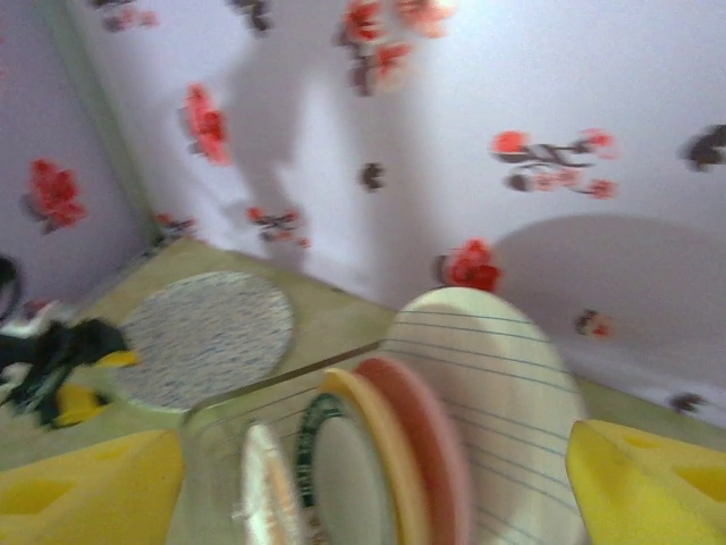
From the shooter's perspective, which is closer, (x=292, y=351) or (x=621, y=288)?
(x=621, y=288)

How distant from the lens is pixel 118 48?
2.010ft

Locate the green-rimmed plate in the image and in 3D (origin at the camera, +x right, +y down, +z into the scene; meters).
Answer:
(344,486), at (-0.019, 0.190, 0.393)

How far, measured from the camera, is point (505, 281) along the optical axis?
0.54 metres

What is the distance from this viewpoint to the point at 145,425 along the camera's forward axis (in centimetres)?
54.2

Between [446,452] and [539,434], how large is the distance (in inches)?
2.91

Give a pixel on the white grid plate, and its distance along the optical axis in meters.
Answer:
(488,363), 0.371 meters

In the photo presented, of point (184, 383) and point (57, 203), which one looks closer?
point (184, 383)

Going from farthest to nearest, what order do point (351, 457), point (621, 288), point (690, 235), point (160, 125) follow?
point (160, 125) → point (621, 288) → point (690, 235) → point (351, 457)

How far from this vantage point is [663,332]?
0.48 metres

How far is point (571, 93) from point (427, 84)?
13.5cm

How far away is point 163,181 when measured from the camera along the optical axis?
755mm

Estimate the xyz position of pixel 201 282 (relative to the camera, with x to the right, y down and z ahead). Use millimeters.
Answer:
(-264, 14, 708)

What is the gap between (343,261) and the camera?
0.66 meters

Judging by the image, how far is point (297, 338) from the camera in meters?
0.64

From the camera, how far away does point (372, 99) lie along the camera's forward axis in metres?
0.48

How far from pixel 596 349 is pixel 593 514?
0.52 m

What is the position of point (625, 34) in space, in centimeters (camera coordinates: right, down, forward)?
(20.4, -18.7, 34.3)

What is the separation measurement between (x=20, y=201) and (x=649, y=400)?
90.8 cm

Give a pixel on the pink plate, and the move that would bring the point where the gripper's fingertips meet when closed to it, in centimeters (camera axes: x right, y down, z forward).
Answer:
[428,437], offset (4.3, 8.3, 22.8)
